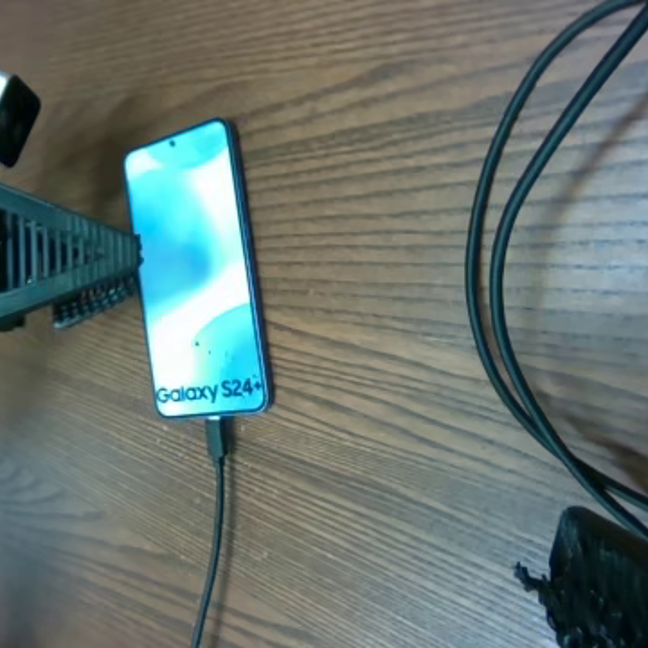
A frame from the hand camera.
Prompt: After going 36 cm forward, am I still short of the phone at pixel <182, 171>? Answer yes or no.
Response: No.

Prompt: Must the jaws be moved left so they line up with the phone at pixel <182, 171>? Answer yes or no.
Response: Yes.

